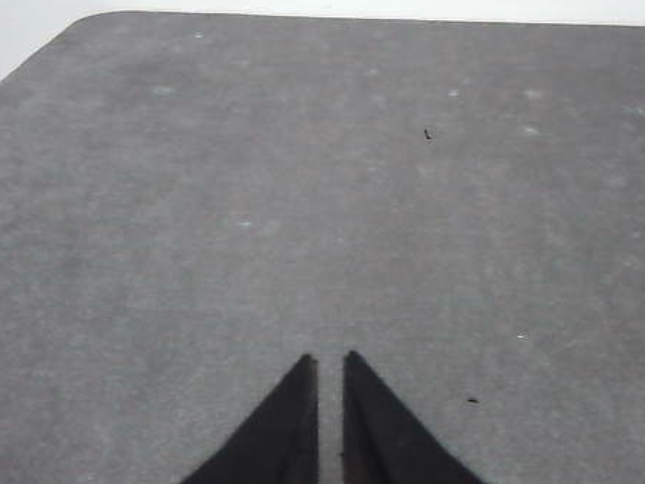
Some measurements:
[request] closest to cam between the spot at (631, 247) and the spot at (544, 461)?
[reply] the spot at (544, 461)
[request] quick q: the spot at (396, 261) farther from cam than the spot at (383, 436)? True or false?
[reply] true
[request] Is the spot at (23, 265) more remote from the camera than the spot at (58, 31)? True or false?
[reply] false
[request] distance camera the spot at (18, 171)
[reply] 42.0 centimetres
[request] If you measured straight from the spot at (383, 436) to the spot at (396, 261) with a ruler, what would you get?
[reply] 25.9 centimetres
